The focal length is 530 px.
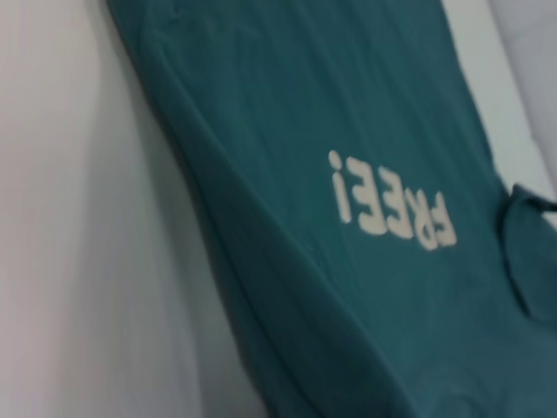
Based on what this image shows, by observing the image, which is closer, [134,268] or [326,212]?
[134,268]

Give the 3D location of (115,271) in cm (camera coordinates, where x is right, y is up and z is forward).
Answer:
(-5.9, -2.2, 19.9)

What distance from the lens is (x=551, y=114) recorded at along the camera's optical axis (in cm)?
85.7

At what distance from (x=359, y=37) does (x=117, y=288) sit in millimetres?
325

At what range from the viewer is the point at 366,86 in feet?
1.384

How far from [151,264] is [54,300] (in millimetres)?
43

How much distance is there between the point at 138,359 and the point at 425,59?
1.516ft

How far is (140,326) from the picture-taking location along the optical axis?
0.652 ft

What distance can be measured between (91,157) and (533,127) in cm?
83.5

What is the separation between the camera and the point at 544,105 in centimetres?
86.5

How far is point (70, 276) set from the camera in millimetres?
185

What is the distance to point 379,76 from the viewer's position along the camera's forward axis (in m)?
0.449

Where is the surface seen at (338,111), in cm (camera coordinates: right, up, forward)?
(4.5, 7.0, 36.9)

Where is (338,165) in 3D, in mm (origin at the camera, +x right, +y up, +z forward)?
(43, 31, 345)

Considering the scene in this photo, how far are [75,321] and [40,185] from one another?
0.161 feet

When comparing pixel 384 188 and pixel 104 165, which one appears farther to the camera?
pixel 384 188

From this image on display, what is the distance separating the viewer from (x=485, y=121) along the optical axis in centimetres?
66.4

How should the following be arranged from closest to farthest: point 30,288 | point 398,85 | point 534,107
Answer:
point 30,288, point 398,85, point 534,107

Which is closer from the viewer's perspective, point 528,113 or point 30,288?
point 30,288

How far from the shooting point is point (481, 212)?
51.9 centimetres

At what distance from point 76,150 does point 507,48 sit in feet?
2.916

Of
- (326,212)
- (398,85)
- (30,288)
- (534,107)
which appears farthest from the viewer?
(534,107)

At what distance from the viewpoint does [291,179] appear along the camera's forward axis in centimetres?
29.7
